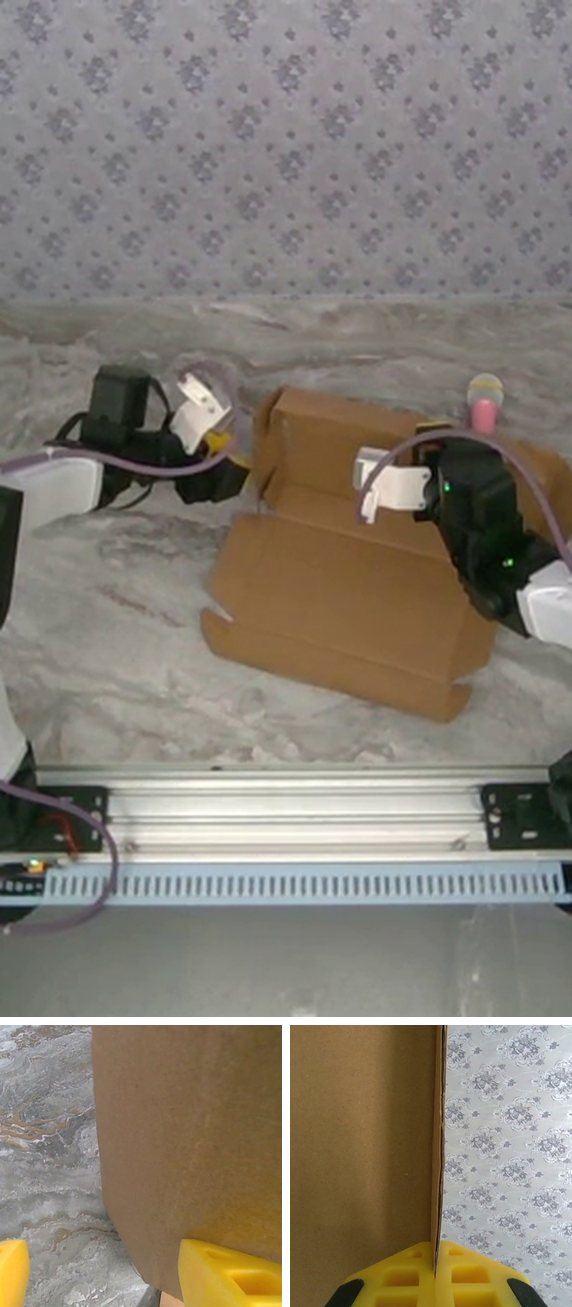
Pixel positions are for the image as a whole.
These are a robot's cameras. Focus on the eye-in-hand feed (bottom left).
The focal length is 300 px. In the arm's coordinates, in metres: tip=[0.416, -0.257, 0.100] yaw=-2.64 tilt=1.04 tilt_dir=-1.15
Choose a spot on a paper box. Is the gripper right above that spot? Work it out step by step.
Paper box: pixel (216, 1099)
Going straight down, the gripper lands at: (85, 1292)
Error right in the image: about 0.015 m
Error up in the image: about 0.017 m
Image right, in the arm's axes = (cos(yaw), sin(yaw)) = (cos(-2.64), sin(-2.64)) = (-0.877, -0.481)
Image up, in the arm's axes = (-sin(yaw), cos(yaw)) = (0.481, -0.877)
Move = error right * image right + error up * image up = 0.015 * (-0.877, -0.481) + 0.017 * (0.481, -0.877) = (-0.005, -0.022) m
Goal = tip + move = (0.416, -0.257) + (-0.005, -0.022) = (0.411, -0.279) m
Distance to move = sqrt((-0.005)^2 + (-0.022)^2) = 0.023 m
Lined up (within 0.02 m)? 0.023 >= 0.02, so no
